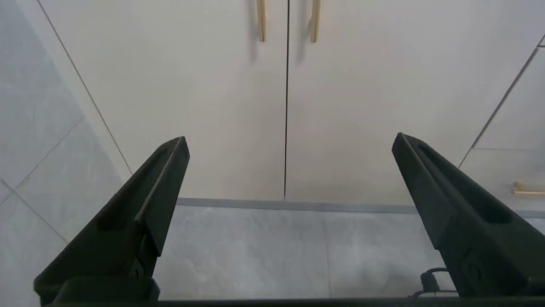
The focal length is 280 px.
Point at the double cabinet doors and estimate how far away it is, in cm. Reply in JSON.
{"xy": [366, 94], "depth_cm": 49.6}
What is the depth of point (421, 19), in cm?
40.6
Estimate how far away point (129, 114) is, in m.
0.54
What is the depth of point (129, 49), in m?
0.45
